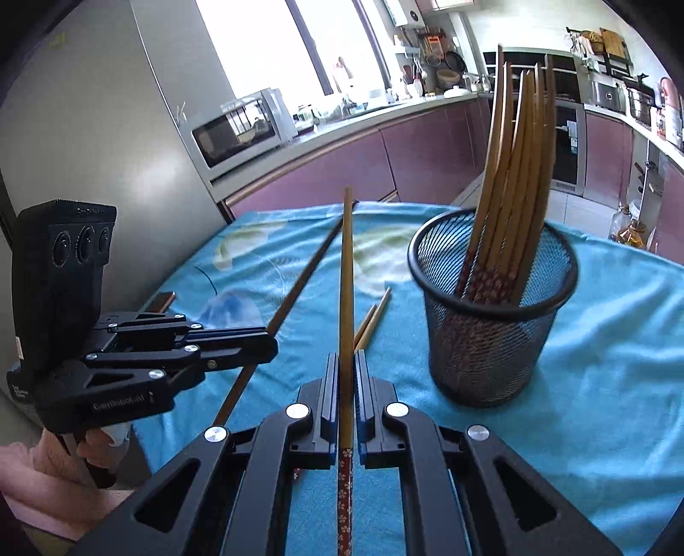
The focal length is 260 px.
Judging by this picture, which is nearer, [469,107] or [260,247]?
[260,247]

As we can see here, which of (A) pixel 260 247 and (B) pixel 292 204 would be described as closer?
(A) pixel 260 247

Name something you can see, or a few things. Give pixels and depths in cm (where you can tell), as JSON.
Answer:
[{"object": "lighter chopstick", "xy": [345, 273], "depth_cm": 14.2}, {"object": "tabletop", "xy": [598, 385]}, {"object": "black wire-mesh metal holder", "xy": [491, 341]}]

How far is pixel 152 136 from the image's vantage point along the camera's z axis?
387 mm

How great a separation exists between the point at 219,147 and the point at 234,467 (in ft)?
3.233

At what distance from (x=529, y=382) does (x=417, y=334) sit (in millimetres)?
99

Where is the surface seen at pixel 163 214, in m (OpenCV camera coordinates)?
(-0.406, -0.184, 0.471)

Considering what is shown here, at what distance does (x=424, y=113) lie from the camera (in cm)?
111.3

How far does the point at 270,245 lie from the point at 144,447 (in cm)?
34.3

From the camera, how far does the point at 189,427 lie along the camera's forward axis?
200mm

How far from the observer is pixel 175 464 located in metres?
0.050

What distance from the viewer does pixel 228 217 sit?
2.289 feet

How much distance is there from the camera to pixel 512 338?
3.86 inches

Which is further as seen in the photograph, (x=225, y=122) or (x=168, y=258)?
(x=225, y=122)

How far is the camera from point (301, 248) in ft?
1.207

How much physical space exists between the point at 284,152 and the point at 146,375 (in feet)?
2.703

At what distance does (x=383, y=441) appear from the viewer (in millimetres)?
71

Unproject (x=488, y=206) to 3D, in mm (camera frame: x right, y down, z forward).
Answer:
(84, -52, 129)
